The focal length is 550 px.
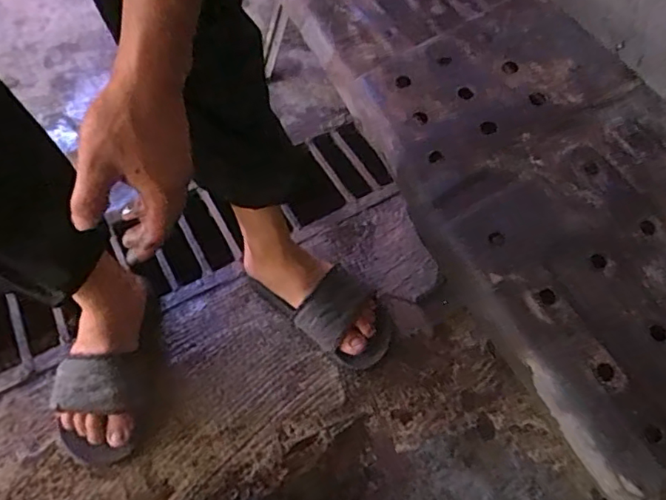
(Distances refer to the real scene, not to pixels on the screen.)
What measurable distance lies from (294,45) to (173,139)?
798 millimetres

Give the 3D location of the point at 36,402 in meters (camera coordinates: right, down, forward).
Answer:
(-0.366, 0.186, 0.759)

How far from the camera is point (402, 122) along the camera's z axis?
0.767 meters

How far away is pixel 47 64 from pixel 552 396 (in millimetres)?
1061

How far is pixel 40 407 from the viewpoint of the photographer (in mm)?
755

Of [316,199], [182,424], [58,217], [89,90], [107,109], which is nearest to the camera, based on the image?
[107,109]

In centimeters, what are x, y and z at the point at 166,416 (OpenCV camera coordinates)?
(-20.3, 20.3, 74.1)

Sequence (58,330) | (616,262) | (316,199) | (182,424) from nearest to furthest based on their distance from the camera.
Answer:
(616,262) → (182,424) → (58,330) → (316,199)

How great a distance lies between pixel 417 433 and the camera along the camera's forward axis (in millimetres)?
715

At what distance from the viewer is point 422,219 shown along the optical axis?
73.9 centimetres

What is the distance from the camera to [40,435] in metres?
0.738

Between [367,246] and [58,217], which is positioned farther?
[367,246]

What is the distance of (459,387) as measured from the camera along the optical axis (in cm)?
73.8

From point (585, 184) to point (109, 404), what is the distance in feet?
2.148

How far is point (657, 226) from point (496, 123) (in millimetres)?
251

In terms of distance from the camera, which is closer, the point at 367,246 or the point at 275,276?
the point at 275,276

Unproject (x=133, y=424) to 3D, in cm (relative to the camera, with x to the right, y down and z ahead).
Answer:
(-23.8, 20.8, 72.7)

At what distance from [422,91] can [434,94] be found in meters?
0.018

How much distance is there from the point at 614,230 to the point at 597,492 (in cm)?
31.4

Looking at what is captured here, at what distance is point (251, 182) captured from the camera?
0.920 metres

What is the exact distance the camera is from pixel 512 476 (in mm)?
685

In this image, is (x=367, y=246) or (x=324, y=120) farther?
(x=324, y=120)

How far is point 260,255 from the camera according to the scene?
0.759 m
